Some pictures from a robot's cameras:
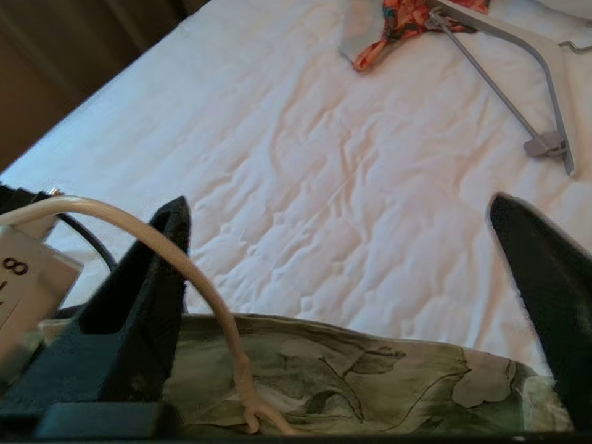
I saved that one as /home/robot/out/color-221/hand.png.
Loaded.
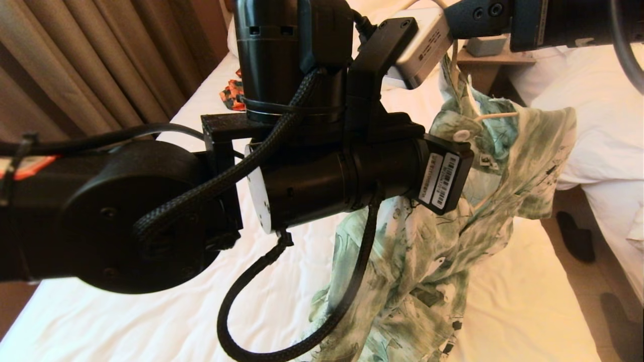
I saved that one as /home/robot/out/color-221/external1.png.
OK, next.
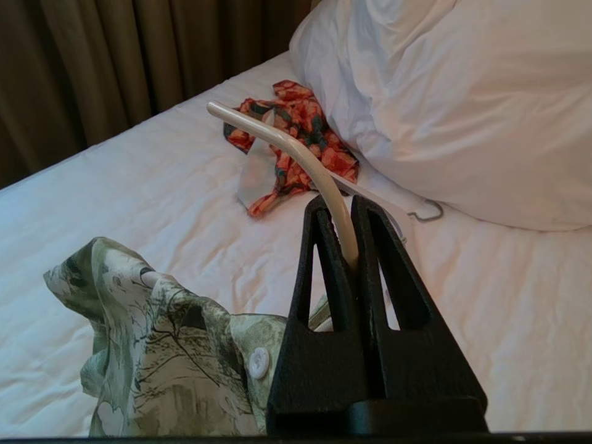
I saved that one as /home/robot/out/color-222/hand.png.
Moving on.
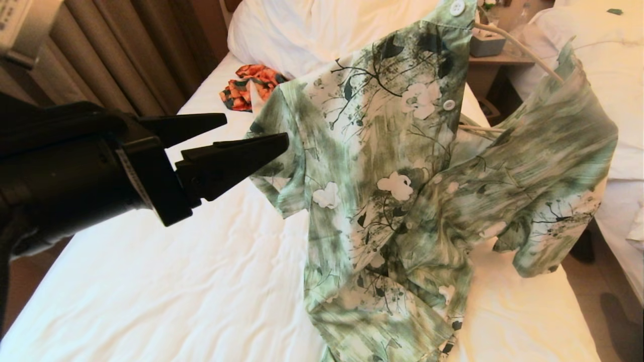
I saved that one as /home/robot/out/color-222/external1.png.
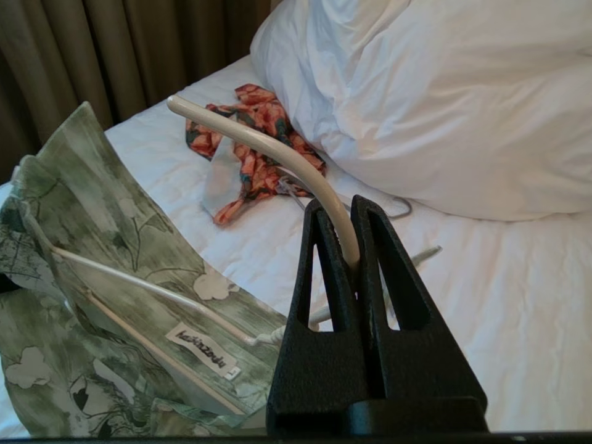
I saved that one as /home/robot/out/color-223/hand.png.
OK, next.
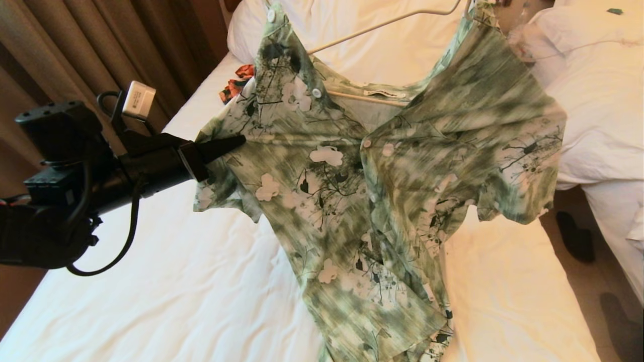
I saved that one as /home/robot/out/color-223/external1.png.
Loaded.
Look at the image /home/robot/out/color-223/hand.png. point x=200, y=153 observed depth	95.9 cm
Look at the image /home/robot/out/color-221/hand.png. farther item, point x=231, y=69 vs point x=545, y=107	point x=231, y=69
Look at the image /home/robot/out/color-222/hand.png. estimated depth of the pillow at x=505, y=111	74.1 cm
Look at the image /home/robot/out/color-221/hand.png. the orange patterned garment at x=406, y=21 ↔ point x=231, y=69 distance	34.3 cm
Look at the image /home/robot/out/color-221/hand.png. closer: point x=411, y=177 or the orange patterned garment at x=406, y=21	point x=411, y=177
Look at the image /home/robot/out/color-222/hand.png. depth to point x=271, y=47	195.4 cm
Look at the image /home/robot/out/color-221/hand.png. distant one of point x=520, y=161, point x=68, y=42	point x=68, y=42
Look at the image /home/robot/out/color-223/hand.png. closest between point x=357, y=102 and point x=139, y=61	point x=357, y=102
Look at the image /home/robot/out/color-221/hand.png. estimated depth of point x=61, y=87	146.5 cm
